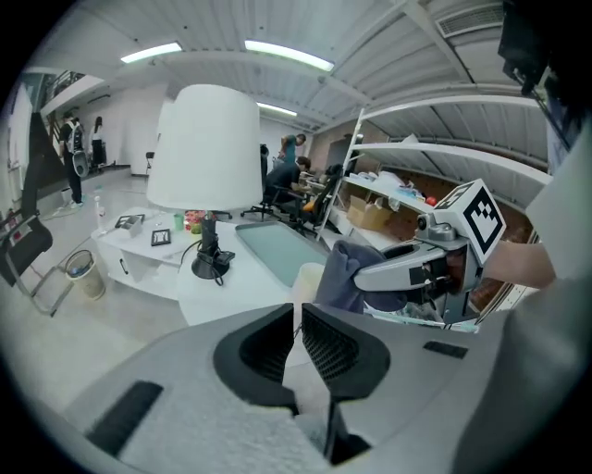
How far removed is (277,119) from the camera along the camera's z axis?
4065mm

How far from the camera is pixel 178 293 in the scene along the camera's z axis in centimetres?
23.0

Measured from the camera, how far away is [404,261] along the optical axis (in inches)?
4.77

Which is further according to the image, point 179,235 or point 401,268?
point 179,235

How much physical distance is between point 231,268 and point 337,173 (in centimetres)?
167.9

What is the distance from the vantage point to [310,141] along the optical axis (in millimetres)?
4818

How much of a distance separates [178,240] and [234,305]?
26.86 inches

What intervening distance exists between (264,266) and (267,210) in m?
2.07

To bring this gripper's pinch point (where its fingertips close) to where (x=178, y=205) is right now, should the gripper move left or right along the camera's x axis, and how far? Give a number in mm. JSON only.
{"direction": "left", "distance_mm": 152}

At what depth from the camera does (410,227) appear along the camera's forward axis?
132.2cm

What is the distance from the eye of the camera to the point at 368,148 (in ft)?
4.24

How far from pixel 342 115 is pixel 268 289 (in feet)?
15.05

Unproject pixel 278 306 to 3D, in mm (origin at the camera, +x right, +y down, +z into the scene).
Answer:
(-13, 54, 101)

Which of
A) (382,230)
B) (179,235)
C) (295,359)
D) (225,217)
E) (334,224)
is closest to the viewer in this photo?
(295,359)

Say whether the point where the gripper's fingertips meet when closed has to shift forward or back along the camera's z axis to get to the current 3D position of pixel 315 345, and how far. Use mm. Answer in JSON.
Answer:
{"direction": "back", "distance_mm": 25}

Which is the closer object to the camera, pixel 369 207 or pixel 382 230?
pixel 369 207

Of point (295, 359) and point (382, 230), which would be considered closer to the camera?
point (295, 359)

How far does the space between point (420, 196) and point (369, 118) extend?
4.148 ft

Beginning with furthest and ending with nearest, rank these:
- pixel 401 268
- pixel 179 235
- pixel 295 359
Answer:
pixel 179 235, pixel 295 359, pixel 401 268

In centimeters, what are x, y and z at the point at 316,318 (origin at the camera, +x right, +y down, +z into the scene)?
(1.5, 5.8, 9.0)

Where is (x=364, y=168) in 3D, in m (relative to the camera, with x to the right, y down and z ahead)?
(1.180, -1.146, 2.094)

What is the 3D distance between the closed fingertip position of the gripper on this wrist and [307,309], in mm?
10

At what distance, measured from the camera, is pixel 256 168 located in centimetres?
21.2

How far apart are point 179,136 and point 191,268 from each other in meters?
0.29

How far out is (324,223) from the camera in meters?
2.02

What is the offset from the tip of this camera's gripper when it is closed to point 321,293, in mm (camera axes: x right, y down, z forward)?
(24, 15, 51)

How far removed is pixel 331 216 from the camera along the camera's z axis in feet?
9.69
